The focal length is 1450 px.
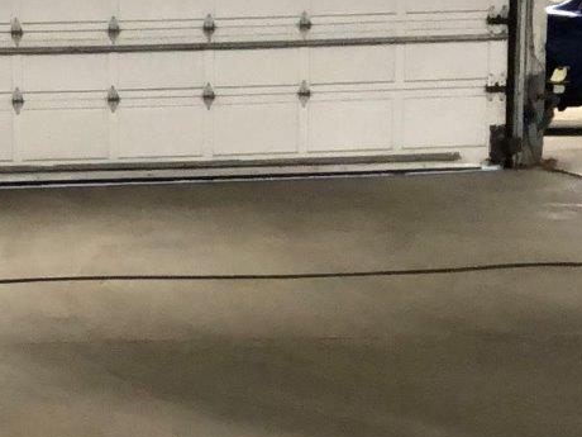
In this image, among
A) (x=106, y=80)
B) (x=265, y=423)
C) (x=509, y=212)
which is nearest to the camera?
(x=265, y=423)

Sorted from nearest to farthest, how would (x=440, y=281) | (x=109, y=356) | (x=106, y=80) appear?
(x=109, y=356)
(x=440, y=281)
(x=106, y=80)

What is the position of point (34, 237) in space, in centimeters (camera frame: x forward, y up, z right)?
(847, -11, -149)

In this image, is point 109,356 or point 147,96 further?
point 147,96

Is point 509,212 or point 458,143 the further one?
point 458,143

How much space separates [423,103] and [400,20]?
2.15 ft

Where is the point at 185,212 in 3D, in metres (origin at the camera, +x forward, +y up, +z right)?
(9.36, 0.04, -0.68)

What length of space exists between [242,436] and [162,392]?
0.60 meters

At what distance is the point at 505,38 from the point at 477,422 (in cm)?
692

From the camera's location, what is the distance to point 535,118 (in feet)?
37.1

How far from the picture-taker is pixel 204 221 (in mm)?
8980

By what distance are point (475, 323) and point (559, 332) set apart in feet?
1.22

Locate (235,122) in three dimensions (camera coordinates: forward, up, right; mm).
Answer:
(10949, 724, -414)

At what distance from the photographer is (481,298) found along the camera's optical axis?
659 centimetres

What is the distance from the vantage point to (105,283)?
23.2ft

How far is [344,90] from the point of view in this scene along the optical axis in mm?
11018

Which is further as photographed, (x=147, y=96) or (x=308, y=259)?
(x=147, y=96)

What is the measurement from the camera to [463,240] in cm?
814

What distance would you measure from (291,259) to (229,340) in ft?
5.96

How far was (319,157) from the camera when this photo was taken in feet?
36.2

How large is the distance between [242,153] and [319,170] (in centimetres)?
61

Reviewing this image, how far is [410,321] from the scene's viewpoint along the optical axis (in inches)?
243

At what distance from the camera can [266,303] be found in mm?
6558
